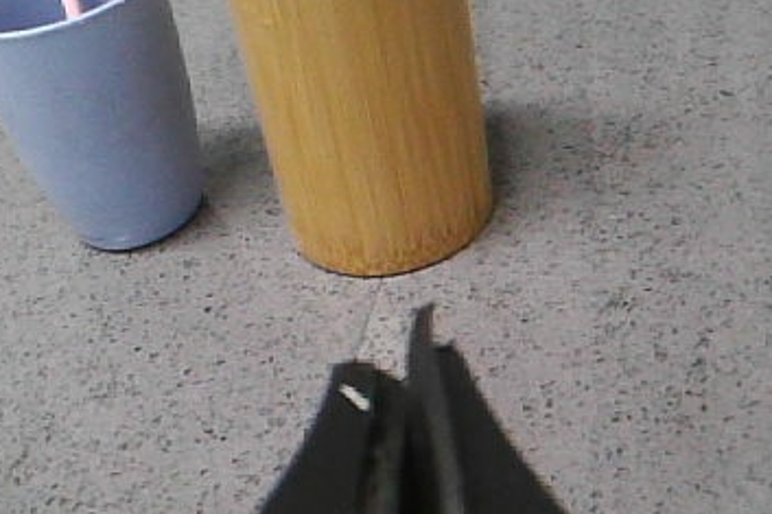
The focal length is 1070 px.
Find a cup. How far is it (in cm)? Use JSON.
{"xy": [88, 92], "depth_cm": 37.8}
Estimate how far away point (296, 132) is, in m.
0.36
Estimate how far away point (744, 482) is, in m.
0.29
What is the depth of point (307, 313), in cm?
37.8
